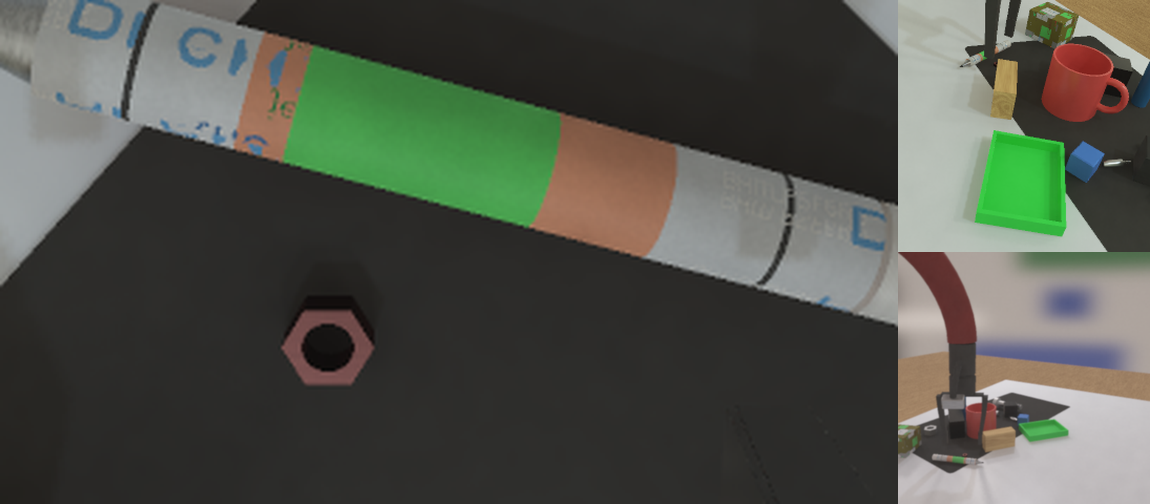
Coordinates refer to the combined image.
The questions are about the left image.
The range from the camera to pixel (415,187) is 15.0 centimetres.
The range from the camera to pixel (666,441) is 17.5 centimetres.
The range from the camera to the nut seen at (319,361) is 16.7 centimetres.
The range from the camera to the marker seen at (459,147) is 14.7 centimetres.
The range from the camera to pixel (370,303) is 16.7 centimetres.
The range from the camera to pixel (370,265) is 16.6 centimetres.
